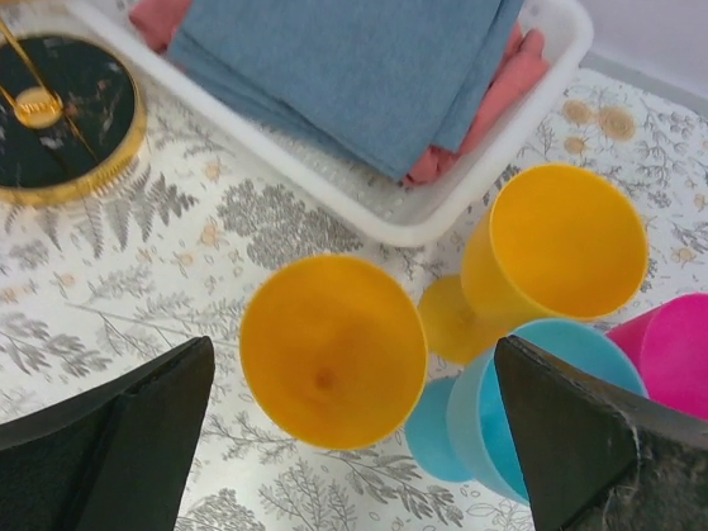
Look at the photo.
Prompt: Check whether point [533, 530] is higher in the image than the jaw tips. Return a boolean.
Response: false

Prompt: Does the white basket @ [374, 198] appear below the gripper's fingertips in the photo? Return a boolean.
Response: false

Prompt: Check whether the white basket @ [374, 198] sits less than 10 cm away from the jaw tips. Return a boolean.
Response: false

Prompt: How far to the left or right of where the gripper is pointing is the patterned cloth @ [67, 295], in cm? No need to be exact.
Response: left 22 cm

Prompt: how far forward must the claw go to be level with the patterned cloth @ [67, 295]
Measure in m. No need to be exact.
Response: 0.15 m

